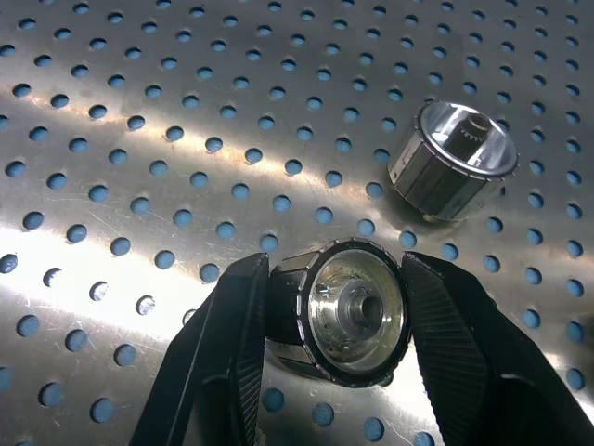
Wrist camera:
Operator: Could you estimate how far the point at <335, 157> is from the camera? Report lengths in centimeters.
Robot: 16.6 cm.
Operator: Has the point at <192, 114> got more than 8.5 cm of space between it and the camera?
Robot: Yes.
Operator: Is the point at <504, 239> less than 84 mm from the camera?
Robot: No.
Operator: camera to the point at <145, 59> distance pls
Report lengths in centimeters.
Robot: 17.5 cm.
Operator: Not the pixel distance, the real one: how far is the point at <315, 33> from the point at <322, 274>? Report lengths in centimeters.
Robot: 15.2 cm.
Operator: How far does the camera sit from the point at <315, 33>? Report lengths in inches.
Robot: 7.6 in.
